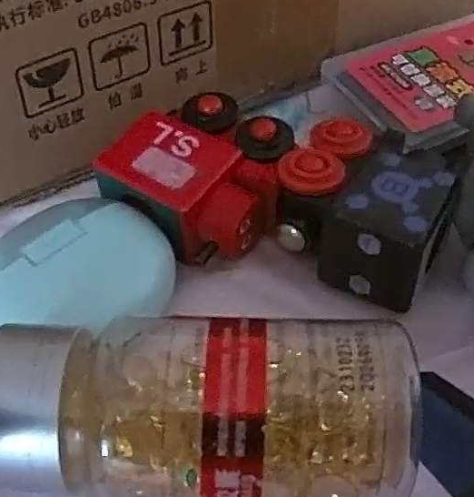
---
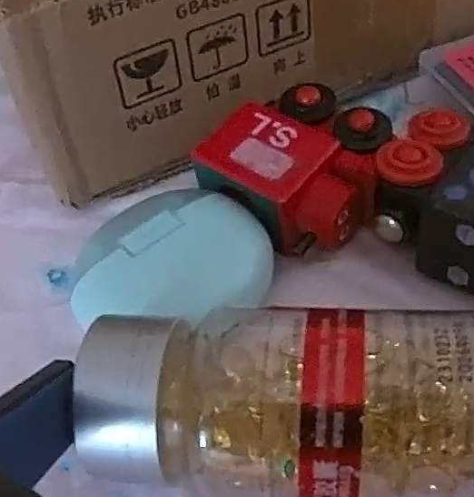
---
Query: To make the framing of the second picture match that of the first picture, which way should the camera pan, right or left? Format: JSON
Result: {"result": "right"}
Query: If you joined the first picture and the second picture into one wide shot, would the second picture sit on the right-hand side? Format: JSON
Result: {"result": "no"}
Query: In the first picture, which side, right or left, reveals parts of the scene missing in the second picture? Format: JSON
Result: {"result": "right"}
